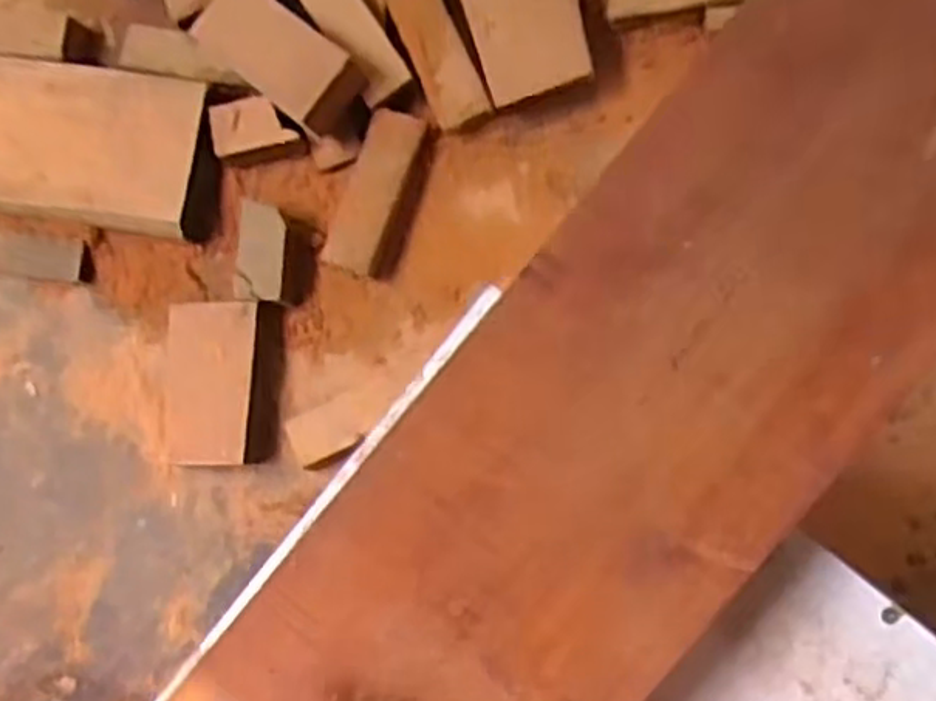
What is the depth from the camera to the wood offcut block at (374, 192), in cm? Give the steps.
Edge pixels: (406, 114), (345, 271)
Actual span across the line of sight ≈ 18.7 cm
Apparent span = √((406 - 345)² + (271 - 114)²) = 168 px
Focal length ≈ 980 px
Distance from the camera = focal length · actual span / apparent span = 980 · 18.7 / 168 = 109.1 cm
